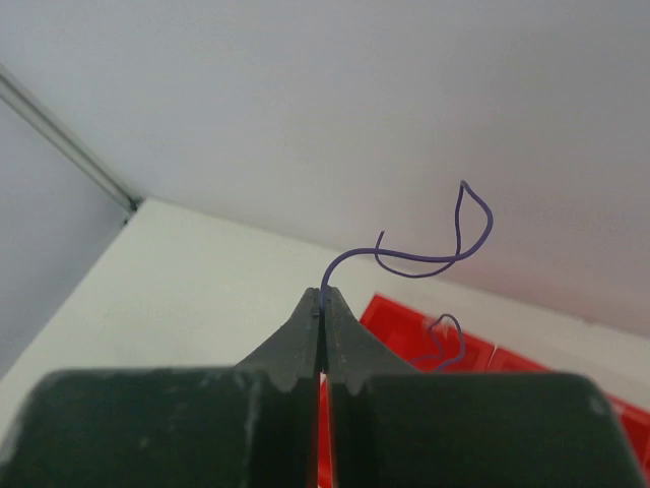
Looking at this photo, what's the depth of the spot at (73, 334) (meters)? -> 0.588
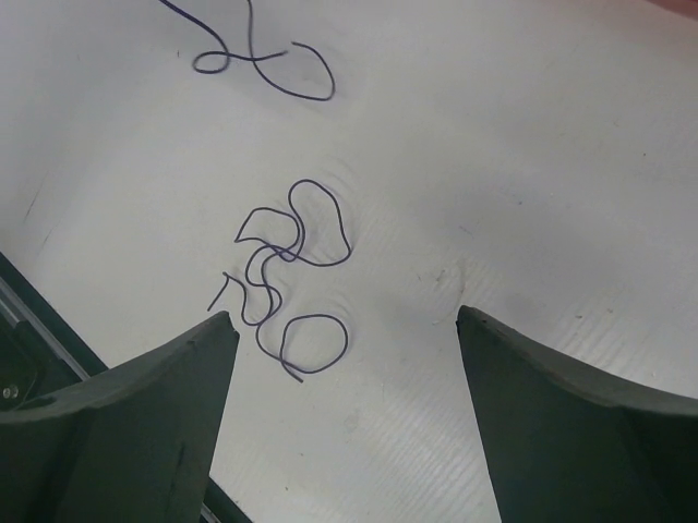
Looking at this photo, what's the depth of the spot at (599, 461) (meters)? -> 0.066
